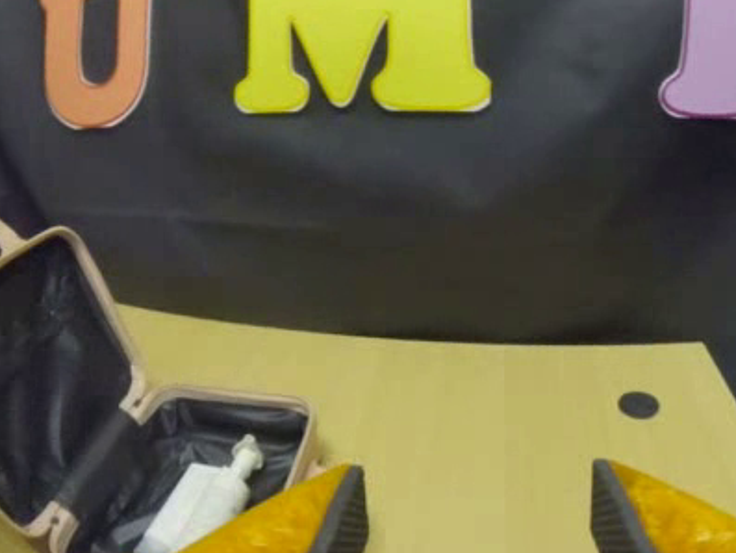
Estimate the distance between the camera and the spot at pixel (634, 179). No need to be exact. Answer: 759 millimetres
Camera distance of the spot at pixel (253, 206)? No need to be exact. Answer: 918 millimetres
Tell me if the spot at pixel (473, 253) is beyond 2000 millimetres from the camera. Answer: no
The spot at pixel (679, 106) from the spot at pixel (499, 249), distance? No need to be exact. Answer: 340 millimetres
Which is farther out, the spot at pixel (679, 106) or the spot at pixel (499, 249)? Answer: the spot at pixel (499, 249)
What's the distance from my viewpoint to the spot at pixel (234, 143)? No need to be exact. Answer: 876 millimetres
